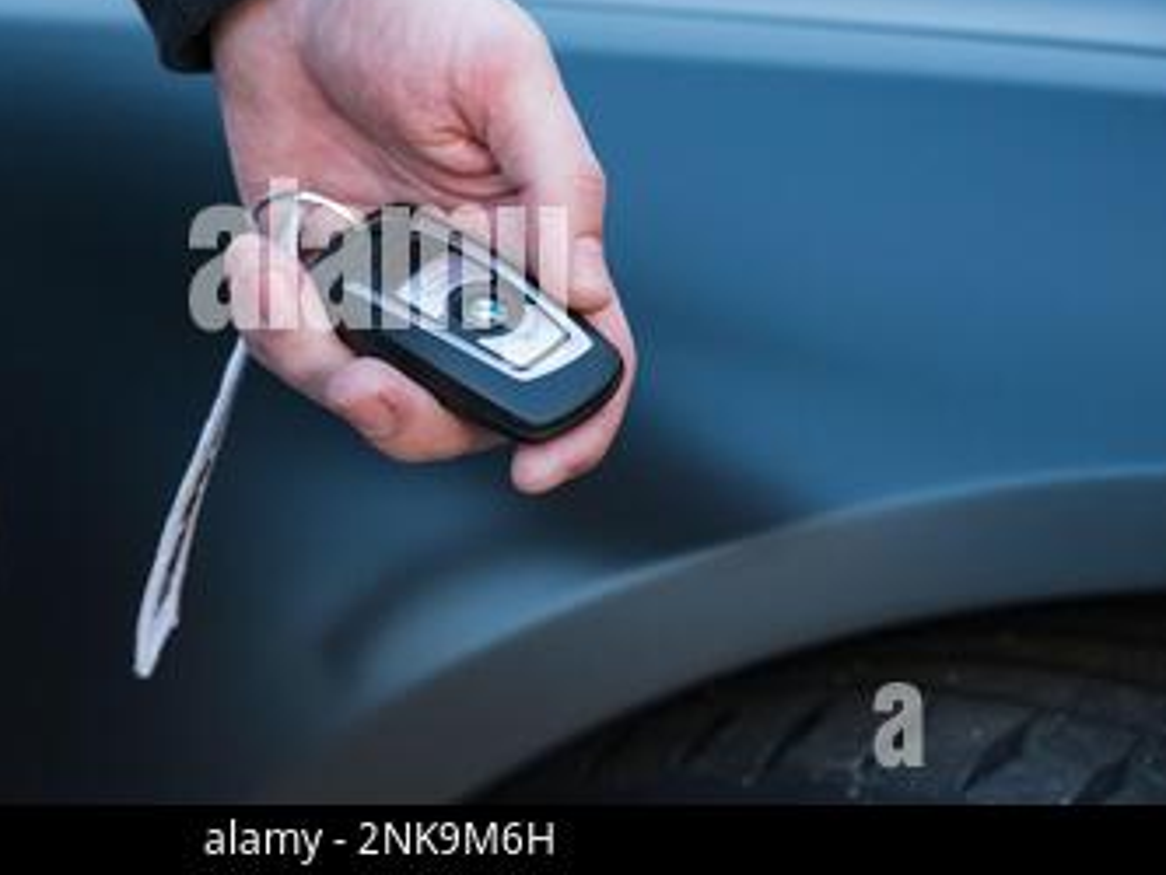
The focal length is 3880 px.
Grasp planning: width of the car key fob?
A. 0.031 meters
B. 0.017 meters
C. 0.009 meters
A. 0.031 meters
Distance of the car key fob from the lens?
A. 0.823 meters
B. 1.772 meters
A. 0.823 meters
